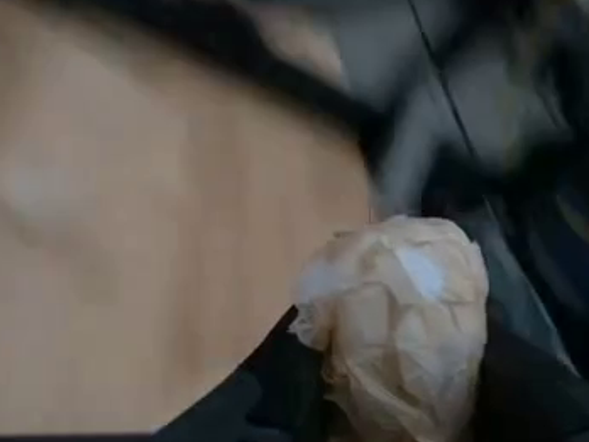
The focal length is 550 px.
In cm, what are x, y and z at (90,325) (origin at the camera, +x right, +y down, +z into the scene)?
(-10.8, 5.6, 30.1)

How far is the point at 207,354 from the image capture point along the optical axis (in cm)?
32.8

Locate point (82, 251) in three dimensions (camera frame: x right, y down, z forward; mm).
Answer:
(-121, 18, 326)

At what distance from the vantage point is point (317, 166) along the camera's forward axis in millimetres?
518

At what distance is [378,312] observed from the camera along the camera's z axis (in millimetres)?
83

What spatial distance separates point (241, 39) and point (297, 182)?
157 millimetres

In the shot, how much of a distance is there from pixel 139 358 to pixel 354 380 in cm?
24.7

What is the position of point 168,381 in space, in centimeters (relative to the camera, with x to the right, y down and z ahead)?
(-6.8, 8.8, 30.4)

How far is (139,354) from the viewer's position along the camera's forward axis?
1.001ft

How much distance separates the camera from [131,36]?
475 millimetres

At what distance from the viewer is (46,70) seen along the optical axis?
396 millimetres

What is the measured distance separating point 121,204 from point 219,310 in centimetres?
9.3

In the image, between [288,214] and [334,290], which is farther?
[288,214]

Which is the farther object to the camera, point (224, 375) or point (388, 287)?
point (224, 375)

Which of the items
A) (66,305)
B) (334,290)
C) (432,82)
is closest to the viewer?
(334,290)

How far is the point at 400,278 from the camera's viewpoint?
0.276 feet

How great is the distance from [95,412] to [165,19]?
1.108 feet

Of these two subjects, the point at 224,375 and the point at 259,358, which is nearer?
the point at 259,358

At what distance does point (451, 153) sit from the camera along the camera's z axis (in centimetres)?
67.6

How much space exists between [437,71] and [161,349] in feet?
1.232

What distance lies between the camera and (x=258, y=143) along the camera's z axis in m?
0.487

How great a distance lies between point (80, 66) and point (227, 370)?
0.818 feet

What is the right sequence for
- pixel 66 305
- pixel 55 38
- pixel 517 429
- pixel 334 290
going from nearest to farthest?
pixel 517 429 < pixel 334 290 < pixel 66 305 < pixel 55 38
